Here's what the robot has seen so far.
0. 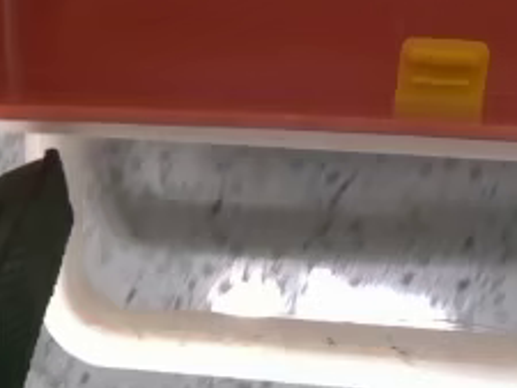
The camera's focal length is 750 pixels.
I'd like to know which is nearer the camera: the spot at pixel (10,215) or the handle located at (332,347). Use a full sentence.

Depth-wise, of the spot at pixel (10,215) and the handle located at (332,347), the nearer is the spot at pixel (10,215).

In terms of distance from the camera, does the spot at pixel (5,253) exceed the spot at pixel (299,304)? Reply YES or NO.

NO

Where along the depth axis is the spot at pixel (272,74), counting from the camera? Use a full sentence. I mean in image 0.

The distance from the camera to the spot at pixel (272,74) is 0.168 meters.

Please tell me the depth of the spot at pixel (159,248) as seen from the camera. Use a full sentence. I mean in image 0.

The camera is separated from the spot at pixel (159,248) by 0.186 meters.

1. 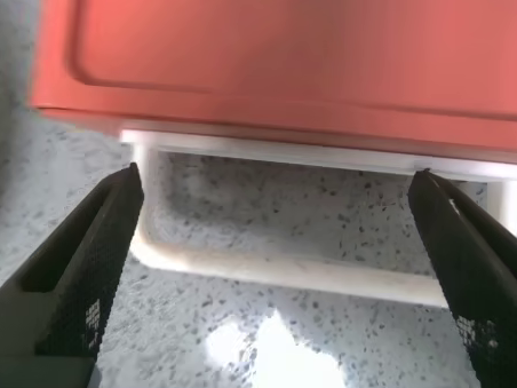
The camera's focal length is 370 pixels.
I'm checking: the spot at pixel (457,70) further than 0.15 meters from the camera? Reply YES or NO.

NO

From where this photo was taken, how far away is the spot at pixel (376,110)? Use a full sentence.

The range from the camera to the spot at pixel (376,110) is 0.108 meters.

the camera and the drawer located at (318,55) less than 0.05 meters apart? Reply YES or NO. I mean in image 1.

NO

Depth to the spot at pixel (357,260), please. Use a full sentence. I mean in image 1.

The estimated depth of the spot at pixel (357,260) from the camera is 0.184 meters.

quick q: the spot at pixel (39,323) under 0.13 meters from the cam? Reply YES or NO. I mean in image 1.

YES

